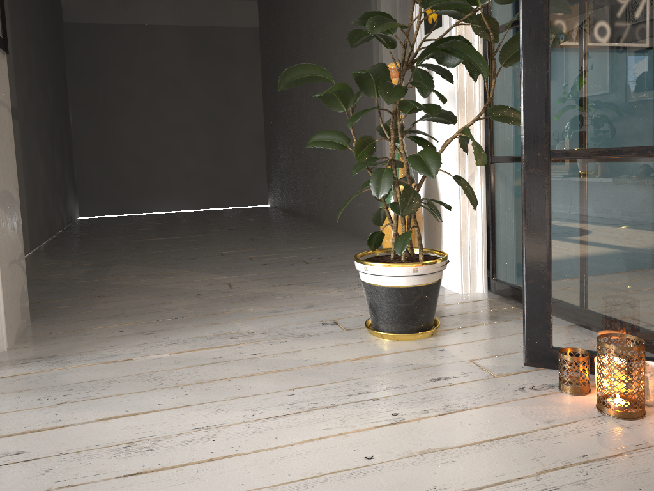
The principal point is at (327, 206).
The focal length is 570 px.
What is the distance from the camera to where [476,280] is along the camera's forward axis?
8.95ft

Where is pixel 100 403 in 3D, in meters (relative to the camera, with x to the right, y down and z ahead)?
(-0.66, 0.57, 1.64)

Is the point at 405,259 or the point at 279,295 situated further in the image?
the point at 279,295

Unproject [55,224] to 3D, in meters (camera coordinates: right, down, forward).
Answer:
(-2.85, 0.18, 5.93)

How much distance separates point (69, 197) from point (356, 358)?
608cm

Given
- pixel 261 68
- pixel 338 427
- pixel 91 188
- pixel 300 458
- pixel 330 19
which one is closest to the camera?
pixel 300 458

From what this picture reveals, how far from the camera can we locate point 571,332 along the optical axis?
1.69 m

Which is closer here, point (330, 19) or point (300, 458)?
point (300, 458)

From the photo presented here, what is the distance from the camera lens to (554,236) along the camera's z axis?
1.68 meters

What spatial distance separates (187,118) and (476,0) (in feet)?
22.0

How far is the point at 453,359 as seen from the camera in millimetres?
1870

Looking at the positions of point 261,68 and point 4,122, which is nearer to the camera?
point 4,122

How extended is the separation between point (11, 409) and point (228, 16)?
7.37 metres

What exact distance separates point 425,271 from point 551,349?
49 cm

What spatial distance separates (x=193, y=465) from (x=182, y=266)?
2.55 m

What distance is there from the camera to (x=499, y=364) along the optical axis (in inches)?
71.0

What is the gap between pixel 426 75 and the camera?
7.27 ft

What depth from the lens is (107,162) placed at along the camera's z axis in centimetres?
783

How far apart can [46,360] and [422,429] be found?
1.38 meters

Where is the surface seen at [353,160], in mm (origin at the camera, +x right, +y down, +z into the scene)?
(223, -393, 4764)

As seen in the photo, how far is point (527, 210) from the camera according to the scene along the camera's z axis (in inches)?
67.0

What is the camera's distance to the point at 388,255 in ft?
7.64

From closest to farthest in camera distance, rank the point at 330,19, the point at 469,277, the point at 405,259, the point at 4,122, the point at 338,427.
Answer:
the point at 338,427 → the point at 405,259 → the point at 4,122 → the point at 469,277 → the point at 330,19
